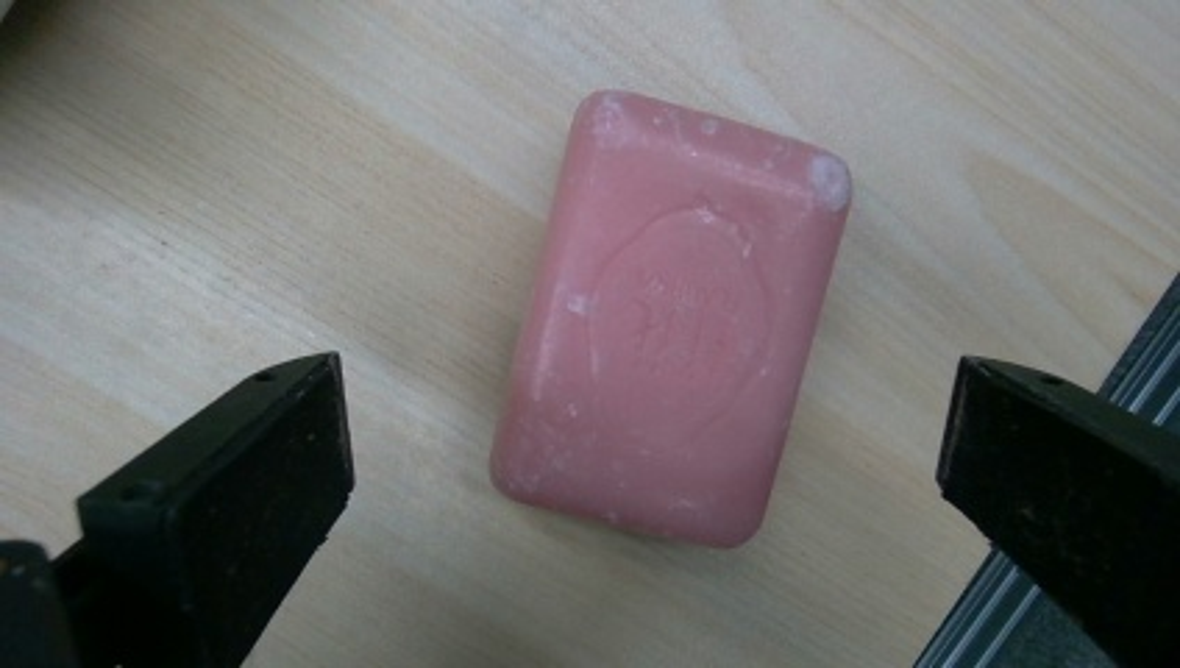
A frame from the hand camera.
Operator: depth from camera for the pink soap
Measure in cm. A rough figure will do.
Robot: It's roughly 10 centimeters from the lens.
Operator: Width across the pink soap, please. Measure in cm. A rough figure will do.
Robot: Maybe 5 centimeters.
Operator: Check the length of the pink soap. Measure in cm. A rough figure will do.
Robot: About 7 centimeters.
